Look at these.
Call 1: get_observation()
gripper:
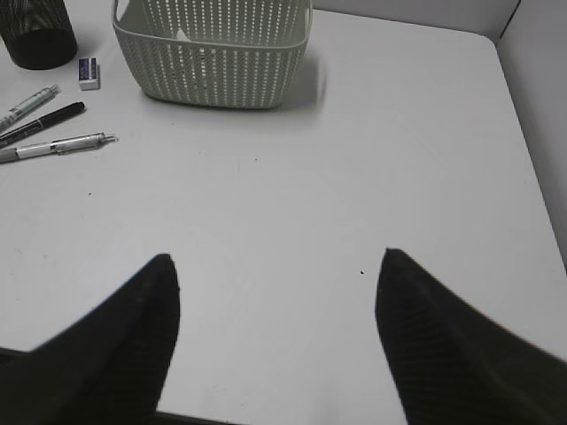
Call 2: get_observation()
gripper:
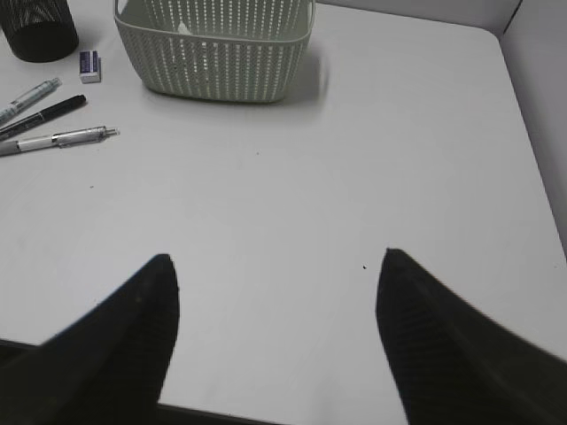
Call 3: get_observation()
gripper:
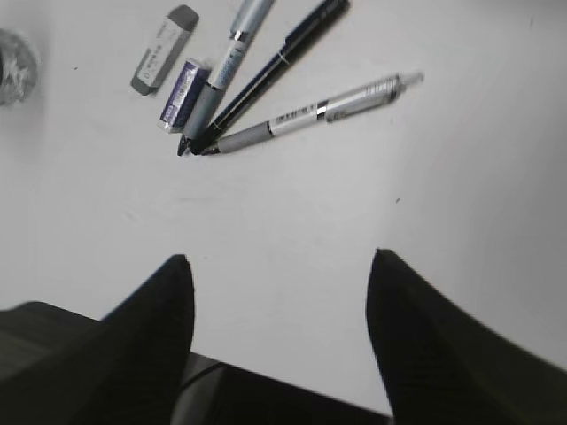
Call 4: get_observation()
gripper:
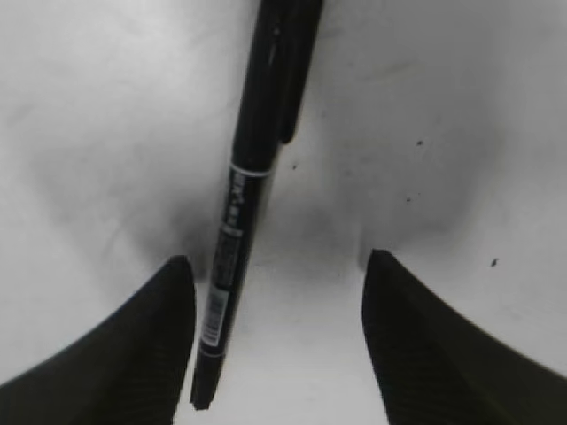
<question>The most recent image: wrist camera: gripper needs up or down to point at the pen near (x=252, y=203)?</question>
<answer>Up</answer>
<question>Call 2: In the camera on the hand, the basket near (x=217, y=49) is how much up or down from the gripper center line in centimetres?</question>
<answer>Up by 2.8 cm</answer>
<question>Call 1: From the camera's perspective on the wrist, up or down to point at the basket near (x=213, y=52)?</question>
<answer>Up</answer>
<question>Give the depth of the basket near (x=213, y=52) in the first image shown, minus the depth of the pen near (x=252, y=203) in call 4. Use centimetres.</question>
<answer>32.2 cm</answer>
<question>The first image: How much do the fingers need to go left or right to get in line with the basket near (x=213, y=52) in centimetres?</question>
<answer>Left by 6.0 cm</answer>
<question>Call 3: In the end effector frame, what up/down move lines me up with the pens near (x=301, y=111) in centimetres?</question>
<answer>Up by 1.1 cm</answer>
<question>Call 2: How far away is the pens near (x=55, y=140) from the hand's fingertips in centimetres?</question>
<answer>About 39.5 cm</answer>
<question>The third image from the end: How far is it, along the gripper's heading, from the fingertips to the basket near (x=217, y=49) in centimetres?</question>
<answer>About 35.6 cm</answer>
